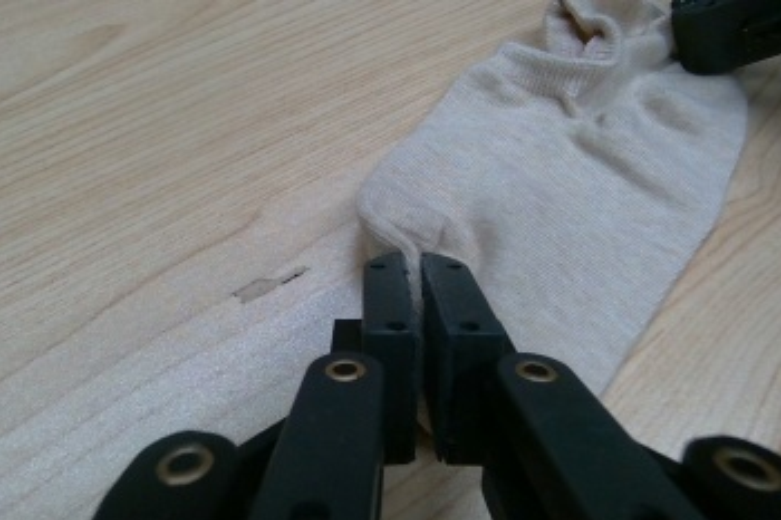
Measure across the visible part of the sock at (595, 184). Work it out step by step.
True span: about 8.3 cm
Endpoints: (452, 89), (695, 251)
Span in the image = sqrt((695 - 452)^2 + (251 - 89)^2) = 292 px
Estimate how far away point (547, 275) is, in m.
0.102
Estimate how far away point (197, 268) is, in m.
0.119
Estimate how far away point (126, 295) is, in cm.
11.4
